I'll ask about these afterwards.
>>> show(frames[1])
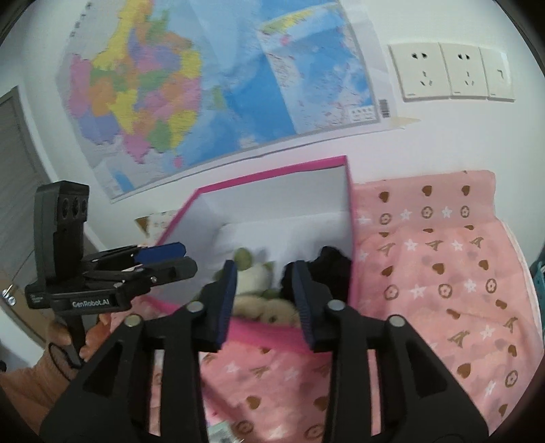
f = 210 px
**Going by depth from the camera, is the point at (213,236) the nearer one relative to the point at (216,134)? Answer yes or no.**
no

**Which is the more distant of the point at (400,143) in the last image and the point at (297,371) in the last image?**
point at (400,143) in the last image

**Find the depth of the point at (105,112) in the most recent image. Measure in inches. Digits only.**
16.1

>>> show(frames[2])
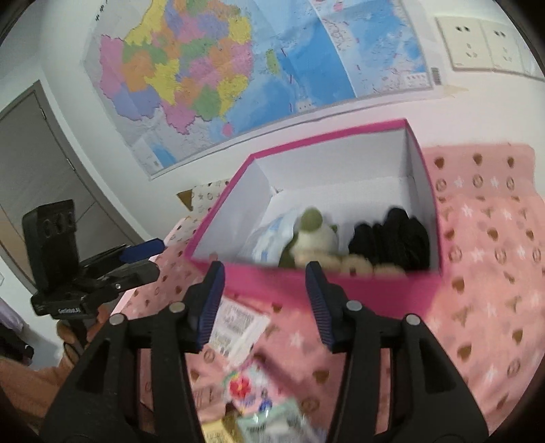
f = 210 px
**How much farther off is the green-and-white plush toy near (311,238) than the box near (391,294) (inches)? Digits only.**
4.6

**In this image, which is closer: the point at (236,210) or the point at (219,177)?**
point at (236,210)

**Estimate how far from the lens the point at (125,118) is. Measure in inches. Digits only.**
21.9

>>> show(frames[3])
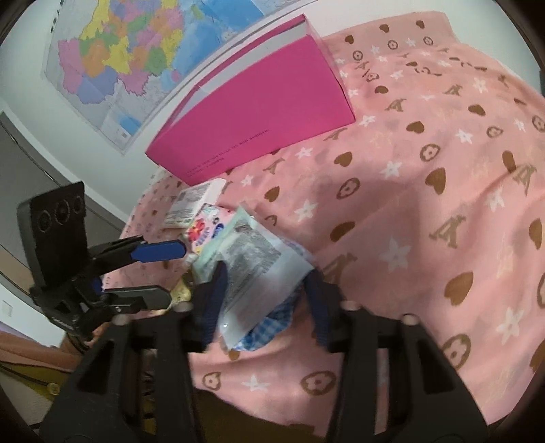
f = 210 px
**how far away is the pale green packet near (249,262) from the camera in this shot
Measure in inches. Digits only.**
5.2

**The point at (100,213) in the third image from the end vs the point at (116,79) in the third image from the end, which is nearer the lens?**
point at (116,79) in the third image from the end

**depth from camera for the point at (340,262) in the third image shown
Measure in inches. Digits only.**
5.0

